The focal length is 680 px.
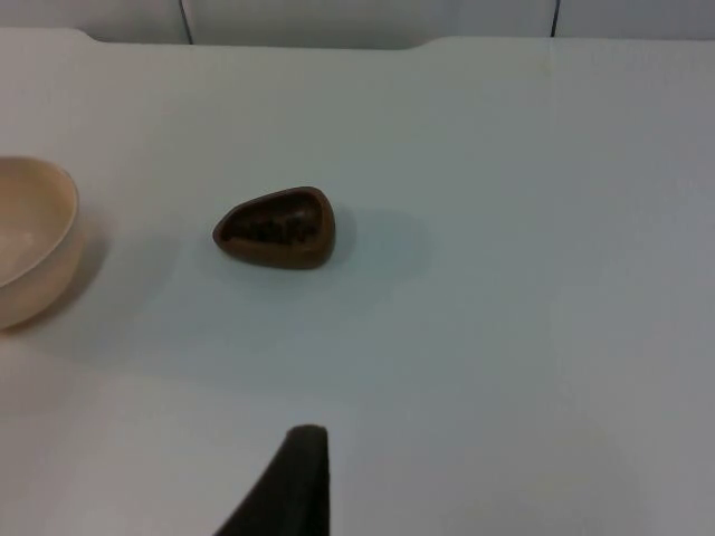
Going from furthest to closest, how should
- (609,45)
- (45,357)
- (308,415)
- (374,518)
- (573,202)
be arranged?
(609,45)
(573,202)
(45,357)
(308,415)
(374,518)

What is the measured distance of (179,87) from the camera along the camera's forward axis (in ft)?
2.273

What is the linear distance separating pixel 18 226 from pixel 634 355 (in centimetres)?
46.5

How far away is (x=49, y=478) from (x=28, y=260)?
0.642 feet

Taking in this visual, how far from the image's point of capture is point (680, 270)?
0.495 metres

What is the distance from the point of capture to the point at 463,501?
393 millimetres

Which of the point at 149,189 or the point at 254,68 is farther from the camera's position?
the point at 254,68

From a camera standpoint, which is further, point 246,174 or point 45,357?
point 246,174

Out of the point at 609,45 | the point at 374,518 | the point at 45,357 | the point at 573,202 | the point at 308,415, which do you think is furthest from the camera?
the point at 609,45

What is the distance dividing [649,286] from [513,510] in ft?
0.658

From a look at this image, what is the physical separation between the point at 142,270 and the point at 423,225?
8.78 inches

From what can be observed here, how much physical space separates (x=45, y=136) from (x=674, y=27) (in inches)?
24.60

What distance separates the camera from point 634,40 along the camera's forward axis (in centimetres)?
69.6

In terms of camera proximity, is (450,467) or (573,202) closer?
(450,467)

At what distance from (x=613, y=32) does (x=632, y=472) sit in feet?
1.598

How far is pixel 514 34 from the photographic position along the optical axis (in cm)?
71.5

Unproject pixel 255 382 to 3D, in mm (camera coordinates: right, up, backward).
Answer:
(-67, -64, -455)

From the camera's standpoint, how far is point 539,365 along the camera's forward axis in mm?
450

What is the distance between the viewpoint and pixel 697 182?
0.554 metres

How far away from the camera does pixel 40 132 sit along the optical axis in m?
0.655

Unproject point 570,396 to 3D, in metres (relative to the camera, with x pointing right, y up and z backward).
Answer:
(0.135, -0.069, -0.433)

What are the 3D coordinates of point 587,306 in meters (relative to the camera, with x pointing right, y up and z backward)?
(0.161, -0.013, -0.478)

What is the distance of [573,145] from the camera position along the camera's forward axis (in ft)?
1.949
